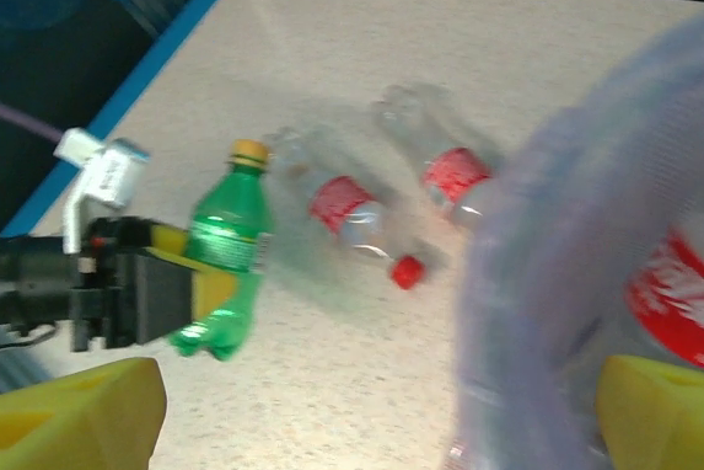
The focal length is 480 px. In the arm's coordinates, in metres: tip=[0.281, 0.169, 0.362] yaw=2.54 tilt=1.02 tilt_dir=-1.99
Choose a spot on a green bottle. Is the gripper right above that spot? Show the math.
Green bottle: at (229, 241)
Where the gripper would land: (502, 459)
Offset right in the image ≈ -0.158 m
Offset up in the image ≈ 0.133 m
Image right, in the arm's axes = (cos(yaw), sin(yaw)) = (cos(2.54), sin(2.54)) = (-0.824, 0.566)
Image up, in the arm's axes = (-sin(yaw), cos(yaw)) = (-0.566, -0.824)
Move = offset right · image right + offset up · image up = -0.158 · (-0.824, 0.566) + 0.133 · (-0.566, -0.824) = (0.055, -0.199) m
Goal = tip + move = (0.281, 0.169) + (0.055, -0.199) = (0.336, -0.030) m
Distance to move = √(0.055² + (-0.199)²) = 0.206 m
Lined up (within 0.02 m)? 0.206 ≥ 0.02, so no
